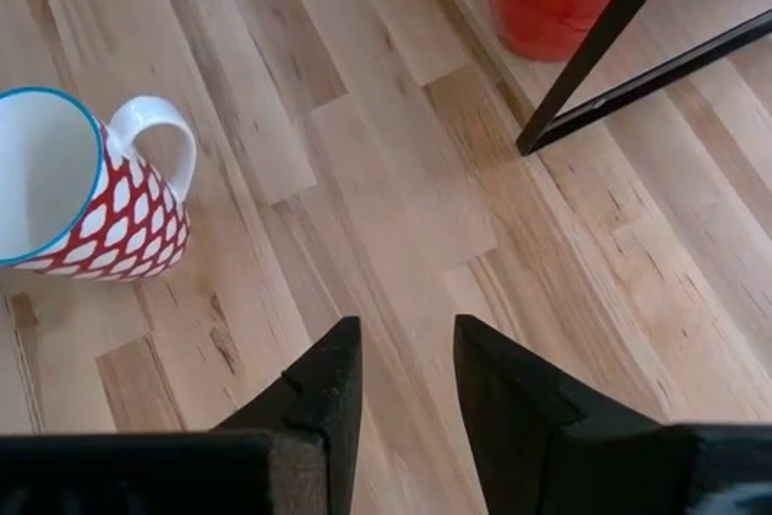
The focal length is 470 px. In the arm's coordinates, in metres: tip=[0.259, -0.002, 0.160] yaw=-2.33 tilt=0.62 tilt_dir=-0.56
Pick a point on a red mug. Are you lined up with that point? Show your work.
Red mug: at (554, 20)
Going straight down, the gripper lands at: (428, 358)
Offset right in the picture ≈ 0.073 m
Offset up in the picture ≈ 0.171 m
Picture right, in the arm's axes = (cos(yaw), sin(yaw)) = (cos(-2.33), sin(-2.33)) = (-0.688, -0.725)
Picture up, in the arm's axes = (-sin(yaw), cos(yaw)) = (0.725, -0.688)
Move = offset right · picture right + offset up · picture up = 0.073 · (-0.688, -0.725) + 0.171 · (0.725, -0.688) = (0.074, -0.171) m
Target = tip + move = (0.259, -0.002) + (0.074, -0.171) = (0.333, -0.173) m
Distance to move = √(0.074² + (-0.171)²) = 0.186 m
Lined up (within 0.02 m)? 0.186 ≥ 0.02, so no
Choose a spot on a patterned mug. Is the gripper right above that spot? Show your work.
Patterned mug: at (55, 182)
Going straight down, the gripper lands at: (428, 358)
Offset right in the picture ≈ -0.189 m
Offset up in the picture ≈ 0.088 m
Picture right, in the arm's axes = (cos(yaw), sin(yaw)) = (cos(-2.33), sin(-2.33)) = (-0.688, -0.725)
Picture up, in the arm's axes = (-sin(yaw), cos(yaw)) = (0.725, -0.688)
Move = offset right · picture right + offset up · picture up = -0.189 · (-0.688, -0.725) + 0.088 · (0.725, -0.688) = (0.194, 0.076) m
Target = tip + move = (0.259, -0.002) + (0.194, 0.076) = (0.453, 0.074) m
Distance to move = √(0.194² + 0.076²) = 0.208 m
Lined up (within 0.02 m)? 0.208 ≥ 0.02, so no
